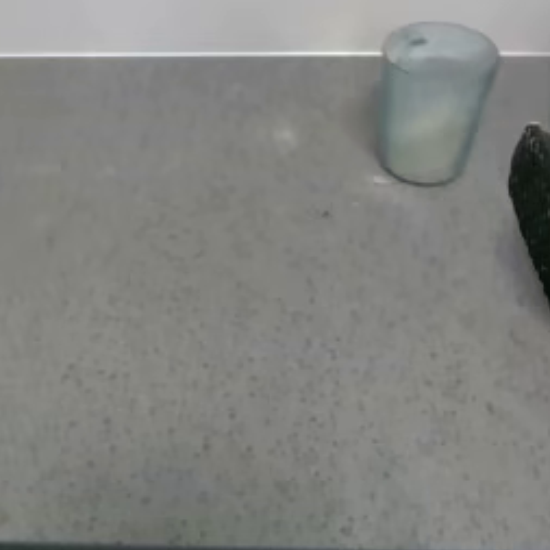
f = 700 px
> Can I get the width of the cup at (440, 105)? In meters, please.
0.073 m
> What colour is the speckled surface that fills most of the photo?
Grey with darker specks
> how long is the thing, the cup at (440, 105)
In meters, please.
0.132 m
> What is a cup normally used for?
A cup is normally used for holding drinks.
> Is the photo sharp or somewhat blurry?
It is somewhat blurry, with soft edges and little fine detail.
